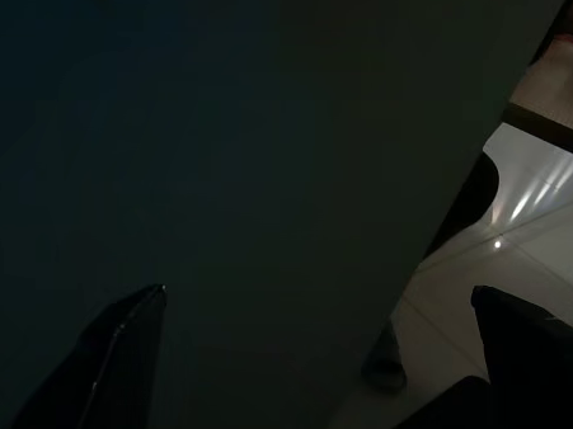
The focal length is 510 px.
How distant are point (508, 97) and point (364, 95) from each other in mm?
179

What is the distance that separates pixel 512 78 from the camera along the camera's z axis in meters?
0.41

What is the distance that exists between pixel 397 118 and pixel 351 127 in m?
0.04

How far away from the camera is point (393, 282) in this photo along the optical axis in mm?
519

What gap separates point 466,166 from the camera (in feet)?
1.51

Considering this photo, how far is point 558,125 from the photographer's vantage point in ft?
1.64

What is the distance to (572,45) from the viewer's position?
2.608 feet

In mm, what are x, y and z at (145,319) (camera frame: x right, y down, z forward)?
(-26, 20, 93)

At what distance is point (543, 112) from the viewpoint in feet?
1.69

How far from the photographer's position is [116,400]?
0.251 feet

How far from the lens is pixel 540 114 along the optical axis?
50.7 centimetres

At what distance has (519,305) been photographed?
0.09 metres

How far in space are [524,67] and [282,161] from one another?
0.779 feet

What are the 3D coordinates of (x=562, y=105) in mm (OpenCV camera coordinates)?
(293, -115, 546)

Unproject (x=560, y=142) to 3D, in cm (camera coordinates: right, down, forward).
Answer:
(27.2, -7.1, 50.7)
